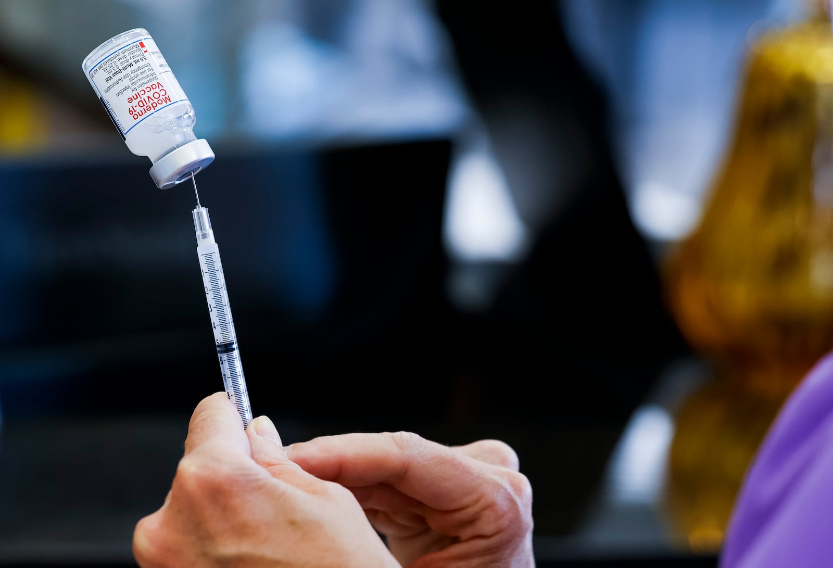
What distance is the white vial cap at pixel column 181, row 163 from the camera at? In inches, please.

15.2 in.

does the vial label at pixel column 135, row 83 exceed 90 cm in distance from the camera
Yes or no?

No

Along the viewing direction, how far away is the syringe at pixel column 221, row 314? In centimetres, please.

41.9 cm.

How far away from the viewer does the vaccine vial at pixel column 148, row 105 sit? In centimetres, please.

Around 37.9 cm.

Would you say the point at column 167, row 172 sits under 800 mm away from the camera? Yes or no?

Yes

